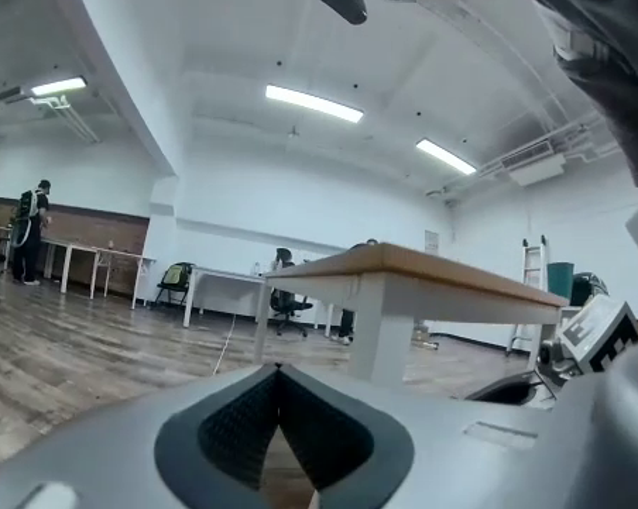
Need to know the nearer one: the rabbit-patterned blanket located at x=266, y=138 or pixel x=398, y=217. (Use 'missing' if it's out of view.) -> missing
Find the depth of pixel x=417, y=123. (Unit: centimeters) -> 294 cm
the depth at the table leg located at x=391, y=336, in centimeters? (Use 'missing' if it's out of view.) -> 22 cm
